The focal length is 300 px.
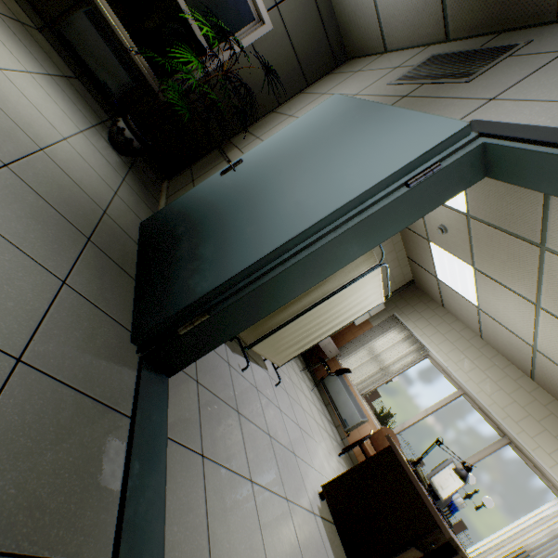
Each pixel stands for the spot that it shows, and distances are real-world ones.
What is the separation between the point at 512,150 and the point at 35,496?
2154 millimetres

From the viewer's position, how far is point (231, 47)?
11.7 ft

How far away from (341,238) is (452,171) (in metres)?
0.65

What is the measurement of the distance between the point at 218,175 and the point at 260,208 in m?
0.90

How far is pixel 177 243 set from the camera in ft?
6.68

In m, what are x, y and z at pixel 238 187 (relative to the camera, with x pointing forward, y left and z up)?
(2.19, 0.30, 0.67)

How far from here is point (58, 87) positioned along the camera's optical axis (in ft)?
9.47

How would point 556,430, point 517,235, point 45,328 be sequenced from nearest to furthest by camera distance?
point 45,328, point 517,235, point 556,430

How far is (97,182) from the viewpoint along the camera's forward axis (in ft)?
7.94

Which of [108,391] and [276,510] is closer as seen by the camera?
[108,391]

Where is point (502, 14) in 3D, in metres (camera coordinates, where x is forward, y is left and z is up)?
(2.21, -1.68, 1.98)

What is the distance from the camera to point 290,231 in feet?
5.04

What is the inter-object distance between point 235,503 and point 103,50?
4.69m

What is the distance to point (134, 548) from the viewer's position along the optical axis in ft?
3.12

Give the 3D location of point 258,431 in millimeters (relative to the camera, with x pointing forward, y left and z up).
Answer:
(2413, 164, -1240)

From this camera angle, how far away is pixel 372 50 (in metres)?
3.76

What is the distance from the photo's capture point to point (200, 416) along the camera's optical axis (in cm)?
178

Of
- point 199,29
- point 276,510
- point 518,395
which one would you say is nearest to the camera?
point 276,510

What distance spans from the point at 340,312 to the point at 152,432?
7.62 feet

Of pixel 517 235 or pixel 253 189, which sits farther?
pixel 517 235

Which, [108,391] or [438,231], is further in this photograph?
[438,231]

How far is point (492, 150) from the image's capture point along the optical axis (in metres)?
1.43

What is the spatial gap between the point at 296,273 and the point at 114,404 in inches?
39.5
